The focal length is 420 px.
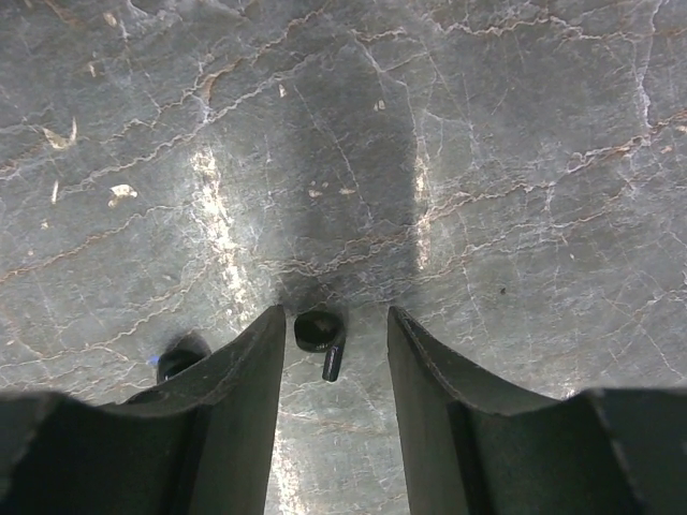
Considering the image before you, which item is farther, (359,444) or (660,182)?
(359,444)

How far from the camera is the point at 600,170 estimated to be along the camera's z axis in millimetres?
137

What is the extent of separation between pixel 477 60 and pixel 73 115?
0.416 ft

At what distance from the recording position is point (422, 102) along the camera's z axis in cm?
13.0

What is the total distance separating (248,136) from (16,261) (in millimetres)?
97

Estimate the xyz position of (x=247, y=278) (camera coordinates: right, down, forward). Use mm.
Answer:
(-34, 7, 151)

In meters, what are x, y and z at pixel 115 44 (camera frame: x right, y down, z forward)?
(-0.068, -0.064, 0.124)

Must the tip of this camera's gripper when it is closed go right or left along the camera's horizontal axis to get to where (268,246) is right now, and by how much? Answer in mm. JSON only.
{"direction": "left", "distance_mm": 23}

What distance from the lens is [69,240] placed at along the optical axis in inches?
5.76

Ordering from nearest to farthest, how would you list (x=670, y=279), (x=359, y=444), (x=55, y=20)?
(x=55, y=20), (x=670, y=279), (x=359, y=444)

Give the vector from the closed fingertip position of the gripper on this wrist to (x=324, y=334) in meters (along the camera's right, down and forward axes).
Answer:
(-0.004, 0.006, 0.001)

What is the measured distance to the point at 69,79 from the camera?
0.128 metres

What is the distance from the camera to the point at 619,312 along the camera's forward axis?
0.156 meters

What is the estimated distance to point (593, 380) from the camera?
0.166 metres

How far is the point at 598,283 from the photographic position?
151 millimetres

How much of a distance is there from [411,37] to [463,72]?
19 mm

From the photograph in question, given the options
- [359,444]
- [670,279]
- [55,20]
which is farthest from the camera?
[359,444]

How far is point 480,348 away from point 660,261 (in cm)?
7.0

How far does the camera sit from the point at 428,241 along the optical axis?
146 millimetres

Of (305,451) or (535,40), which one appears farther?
(305,451)

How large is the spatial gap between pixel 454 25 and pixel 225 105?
7.3cm

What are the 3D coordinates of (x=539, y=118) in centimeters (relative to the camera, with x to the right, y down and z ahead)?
(6.2, -4.4, 13.1)

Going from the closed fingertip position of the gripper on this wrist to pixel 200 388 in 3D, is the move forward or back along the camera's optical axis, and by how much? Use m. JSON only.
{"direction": "back", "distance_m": 0.070}

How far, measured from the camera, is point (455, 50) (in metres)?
0.125

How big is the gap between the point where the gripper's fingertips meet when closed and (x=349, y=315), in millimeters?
9

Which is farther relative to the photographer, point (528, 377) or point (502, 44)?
point (528, 377)
